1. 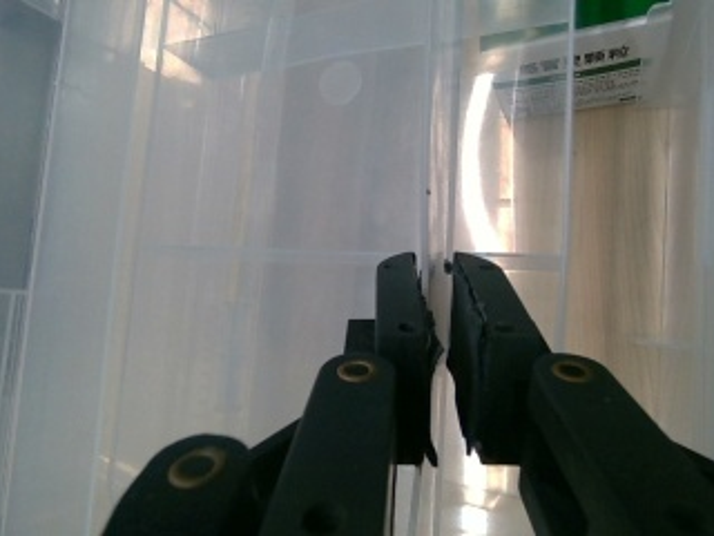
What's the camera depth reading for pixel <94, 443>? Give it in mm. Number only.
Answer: 277
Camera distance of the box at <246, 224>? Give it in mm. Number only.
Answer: 241
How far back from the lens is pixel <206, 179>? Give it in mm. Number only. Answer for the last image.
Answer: 255
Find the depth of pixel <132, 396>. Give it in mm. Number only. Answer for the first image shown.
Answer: 267
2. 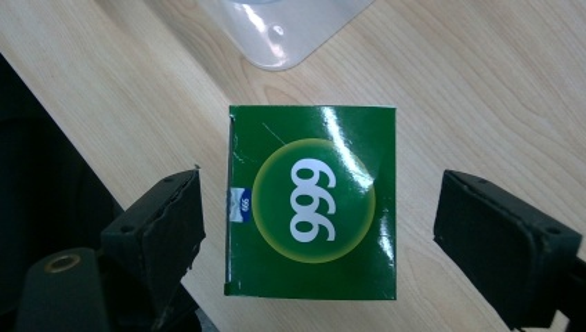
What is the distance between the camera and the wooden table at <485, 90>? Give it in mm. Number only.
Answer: 208
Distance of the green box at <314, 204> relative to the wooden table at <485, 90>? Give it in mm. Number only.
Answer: 163
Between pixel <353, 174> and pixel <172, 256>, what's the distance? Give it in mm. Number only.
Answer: 81
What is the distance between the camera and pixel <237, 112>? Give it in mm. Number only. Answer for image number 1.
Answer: 250
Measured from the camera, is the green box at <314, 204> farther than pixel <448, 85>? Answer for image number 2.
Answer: No.
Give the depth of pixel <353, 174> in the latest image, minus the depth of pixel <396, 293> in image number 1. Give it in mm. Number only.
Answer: 24
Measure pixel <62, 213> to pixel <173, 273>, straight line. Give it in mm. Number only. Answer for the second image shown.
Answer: 268
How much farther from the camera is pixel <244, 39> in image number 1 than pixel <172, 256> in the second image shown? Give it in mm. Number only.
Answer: 173
